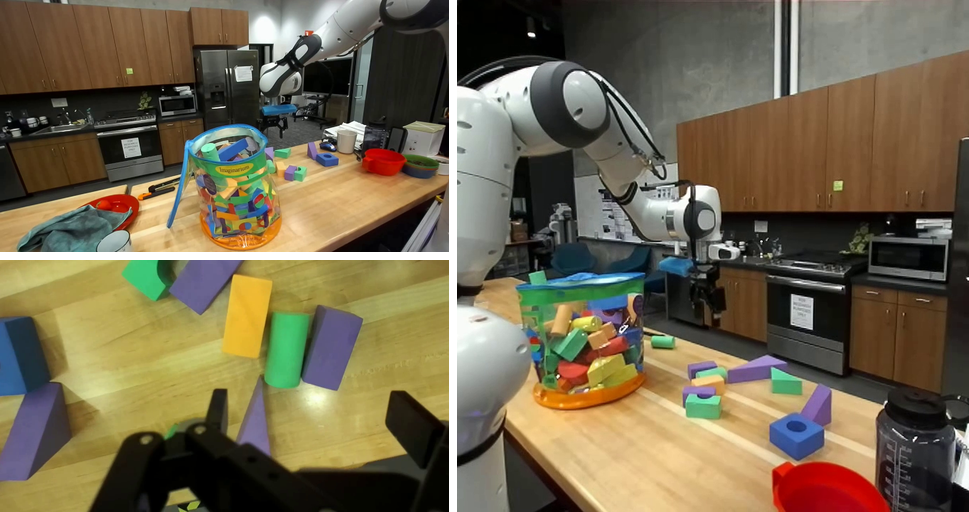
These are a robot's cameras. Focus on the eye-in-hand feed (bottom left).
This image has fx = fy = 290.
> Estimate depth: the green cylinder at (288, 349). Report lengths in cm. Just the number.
28
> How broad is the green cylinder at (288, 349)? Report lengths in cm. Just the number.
4
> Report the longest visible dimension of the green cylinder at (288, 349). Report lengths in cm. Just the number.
8
